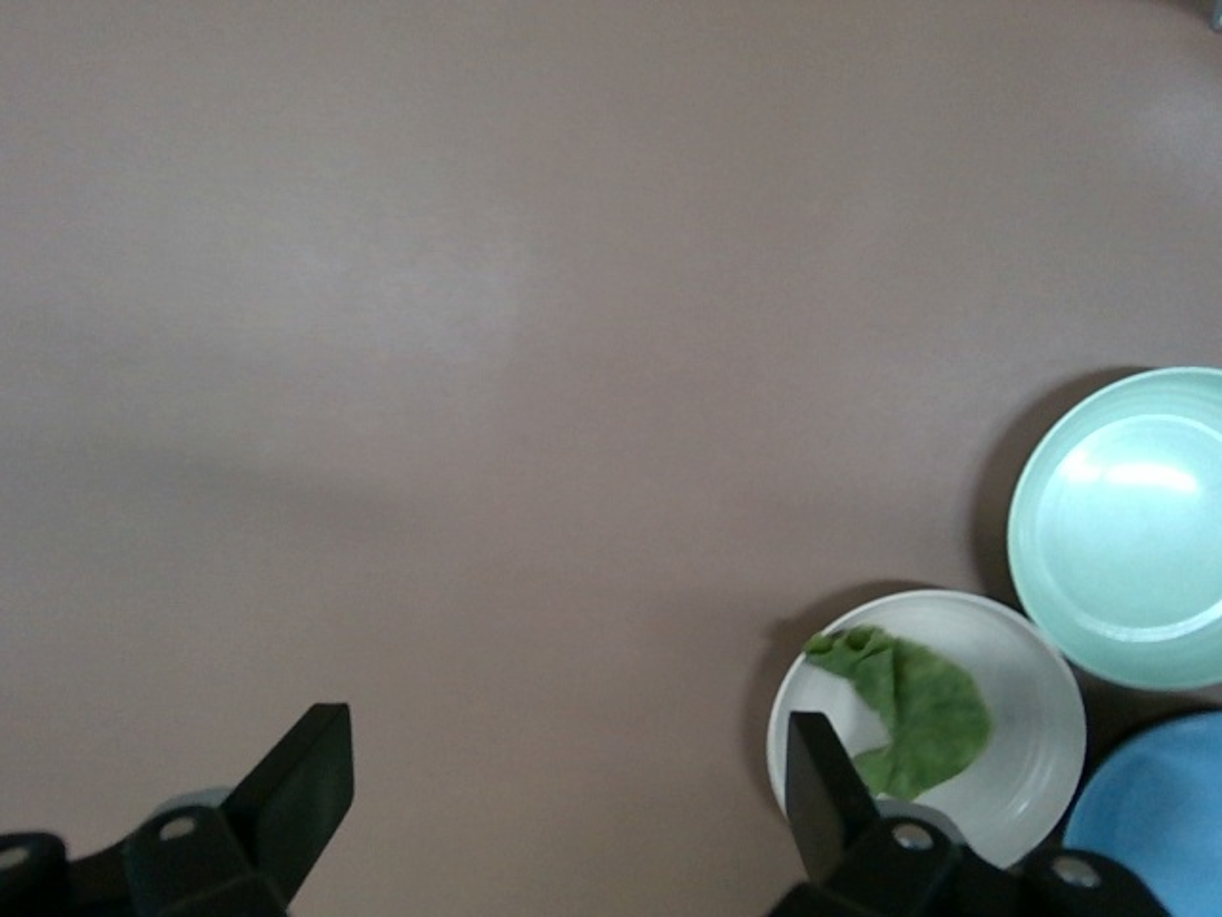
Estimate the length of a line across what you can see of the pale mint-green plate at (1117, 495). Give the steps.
Real size ≈ 18.2 cm
Edge pixels: (1115, 384), (1115, 681)
Size in pixels = 681 - 384 = 297 px
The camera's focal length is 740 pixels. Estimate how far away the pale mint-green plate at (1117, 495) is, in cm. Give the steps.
Distance from the camera = focal length * real size / size in pixels = 740 * 18.2 / 297 = 45.3 cm
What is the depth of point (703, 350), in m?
0.474
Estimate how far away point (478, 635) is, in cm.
49.9
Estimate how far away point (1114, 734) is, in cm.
48.2
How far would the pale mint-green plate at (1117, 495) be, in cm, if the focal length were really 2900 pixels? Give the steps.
Distance from the camera = focal length * real size / size in pixels = 2900 * 18.2 / 297 = 177.7 cm
